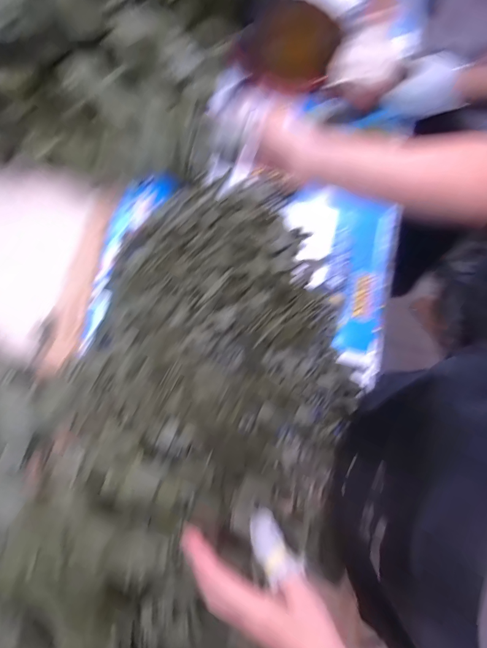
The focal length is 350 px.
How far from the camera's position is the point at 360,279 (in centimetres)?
62.0

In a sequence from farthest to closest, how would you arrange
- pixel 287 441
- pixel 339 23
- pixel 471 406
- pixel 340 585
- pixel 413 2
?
pixel 413 2 → pixel 339 23 → pixel 287 441 → pixel 340 585 → pixel 471 406

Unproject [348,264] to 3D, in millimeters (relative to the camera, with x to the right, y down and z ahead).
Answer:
(188, -106, 621)

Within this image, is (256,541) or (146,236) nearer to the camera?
(256,541)

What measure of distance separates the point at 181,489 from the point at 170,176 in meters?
0.54

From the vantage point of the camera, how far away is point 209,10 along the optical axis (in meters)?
0.68

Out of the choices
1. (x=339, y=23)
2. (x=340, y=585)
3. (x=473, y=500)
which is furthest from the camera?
(x=339, y=23)

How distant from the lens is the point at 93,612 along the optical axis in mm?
388

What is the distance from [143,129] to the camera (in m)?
0.61

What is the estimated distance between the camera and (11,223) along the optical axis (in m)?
0.64

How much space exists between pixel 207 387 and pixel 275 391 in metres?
0.10

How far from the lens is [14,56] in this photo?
0.56 metres

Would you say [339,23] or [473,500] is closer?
[473,500]

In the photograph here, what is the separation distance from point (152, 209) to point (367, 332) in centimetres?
45.1

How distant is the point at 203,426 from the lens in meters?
0.52

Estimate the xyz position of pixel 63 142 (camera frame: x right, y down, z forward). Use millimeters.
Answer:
(-317, -320, 613)

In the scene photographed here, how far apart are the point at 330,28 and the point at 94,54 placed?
1.578ft

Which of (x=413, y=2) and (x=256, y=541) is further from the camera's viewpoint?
(x=413, y=2)

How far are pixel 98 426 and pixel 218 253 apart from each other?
31.0cm

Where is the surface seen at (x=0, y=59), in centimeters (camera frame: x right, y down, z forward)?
(-38.8, -42.3, 55.7)

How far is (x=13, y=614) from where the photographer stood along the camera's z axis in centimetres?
39.7

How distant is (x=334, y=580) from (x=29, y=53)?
0.90 m

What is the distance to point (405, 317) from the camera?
134.2cm
